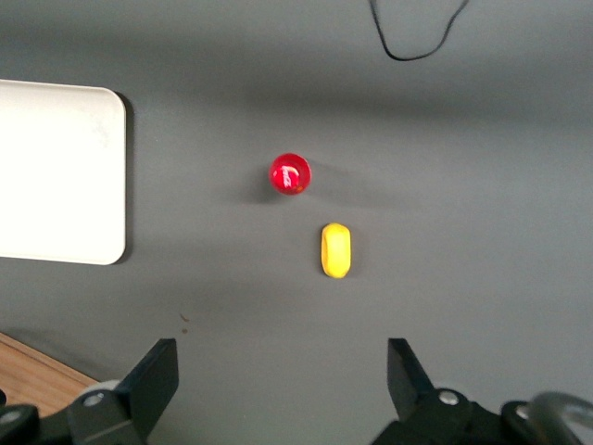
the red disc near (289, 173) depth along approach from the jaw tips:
21.9 cm.
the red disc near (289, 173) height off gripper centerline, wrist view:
Up by 7.6 cm.
